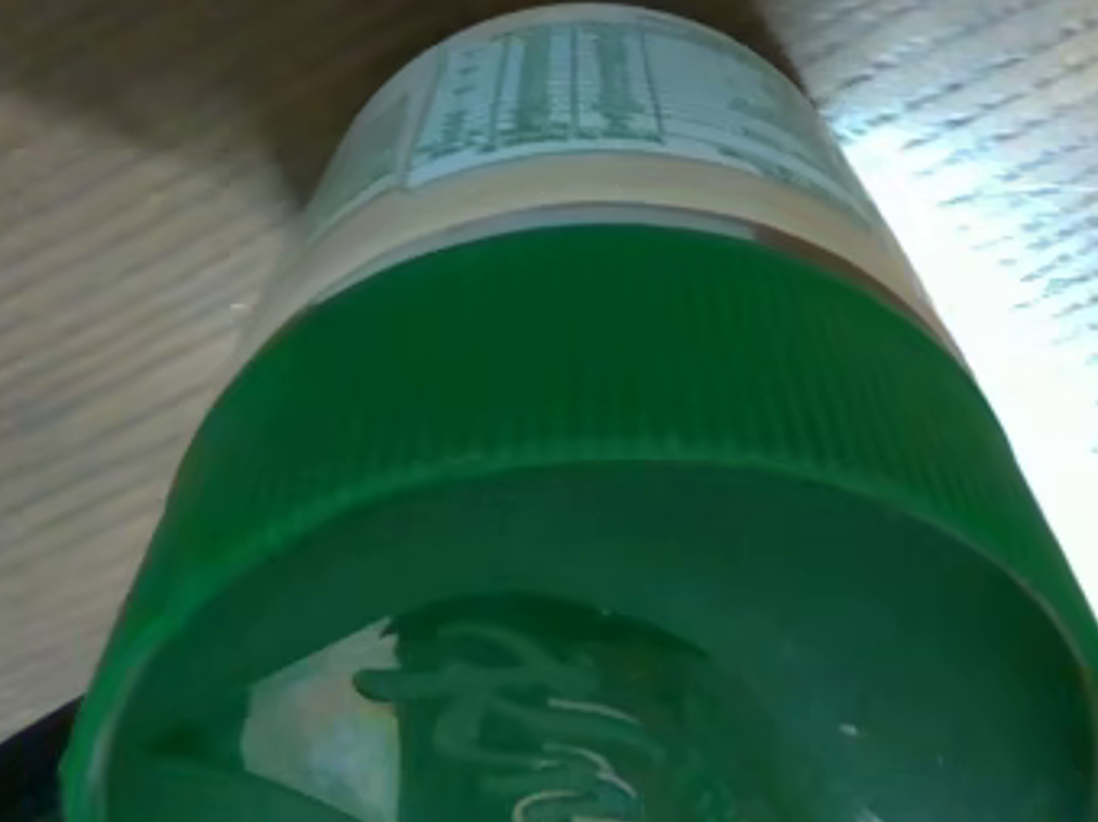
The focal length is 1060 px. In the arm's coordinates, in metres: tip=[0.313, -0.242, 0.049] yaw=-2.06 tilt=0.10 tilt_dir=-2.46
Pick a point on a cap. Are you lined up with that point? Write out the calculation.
Cap: at (584, 548)
Where the gripper would land: (609, 364)
Offset right in the image ≈ -0.005 m
Offset up in the image ≈ 0.036 m (measured in the arm's xy plane; from this camera angle, the point appears below the landing spot)
Image right, in the arm's axes = (cos(yaw), sin(yaw)) = (cos(-2.06), sin(-2.06)) = (-0.470, -0.883)
Image up, in the arm's axes = (-sin(yaw), cos(yaw)) = (0.883, -0.470)
Move = offset right * image right + offset up * image up = -0.005 * (-0.470, -0.883) + 0.036 * (0.883, -0.470) = (0.034, -0.013) m
Target = tip + move = (0.313, -0.242) + (0.034, -0.013) = (0.347, -0.255) m
Distance to move = sqrt(0.034^2 + (-0.013)^2) = 0.036 m
Lined up (within 0.02 m)? 0.036 >= 0.02, so no
